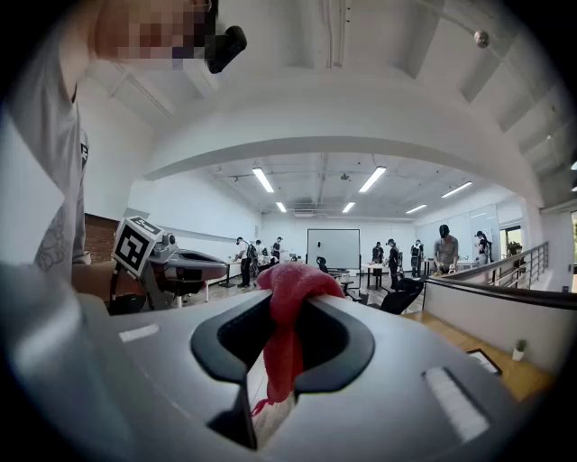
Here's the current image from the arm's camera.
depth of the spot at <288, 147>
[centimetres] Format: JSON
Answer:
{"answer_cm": 113.7}
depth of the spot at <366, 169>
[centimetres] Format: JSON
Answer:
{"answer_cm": 367.1}
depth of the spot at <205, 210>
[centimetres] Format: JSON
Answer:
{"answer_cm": 333.0}
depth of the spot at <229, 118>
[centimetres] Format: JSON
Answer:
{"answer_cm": 117.6}
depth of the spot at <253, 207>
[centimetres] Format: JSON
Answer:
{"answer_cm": 591.6}
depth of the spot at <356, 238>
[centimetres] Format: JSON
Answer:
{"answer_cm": 290.2}
